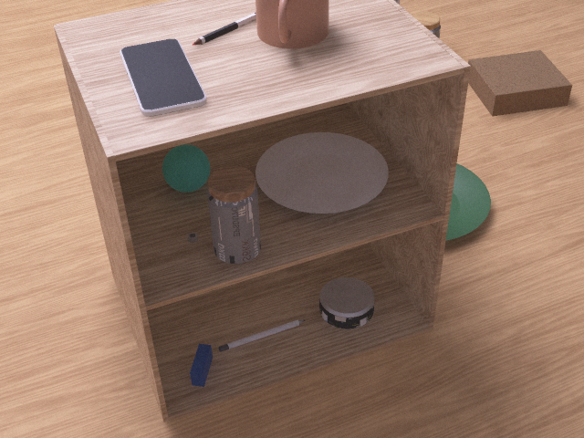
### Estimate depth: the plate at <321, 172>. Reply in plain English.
It's 114.8 cm away.

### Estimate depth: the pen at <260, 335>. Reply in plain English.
It's 121.1 cm away.

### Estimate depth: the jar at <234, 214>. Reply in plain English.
It's 95.4 cm away.

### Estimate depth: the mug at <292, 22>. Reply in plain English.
It's 94.9 cm away.

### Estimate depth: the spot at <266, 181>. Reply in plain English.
It's 112.3 cm away.

